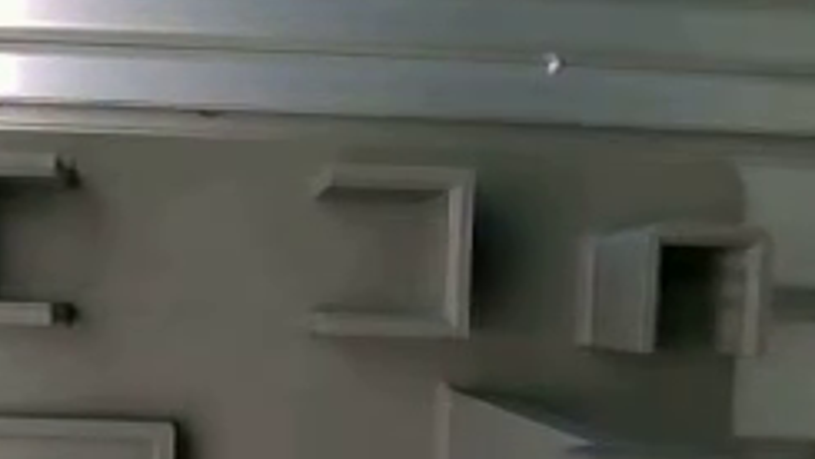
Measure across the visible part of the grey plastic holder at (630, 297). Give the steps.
Physical span ~ 4.6 cm
Opposite edges: (580, 289), (766, 289)
Span in pixels = 766 - 580 = 186 px
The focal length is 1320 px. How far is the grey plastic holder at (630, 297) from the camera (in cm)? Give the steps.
Distance = focal length * physical span / span in pixels = 1320 * 4.6 / 186 = 32.6 cm
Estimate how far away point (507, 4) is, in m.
0.335
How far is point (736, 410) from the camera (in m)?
0.344
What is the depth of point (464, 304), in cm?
29.4
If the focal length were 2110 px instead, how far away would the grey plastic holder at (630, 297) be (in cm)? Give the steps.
Distance = focal length * physical span / span in pixels = 2110 * 4.6 / 186 = 52.2 cm
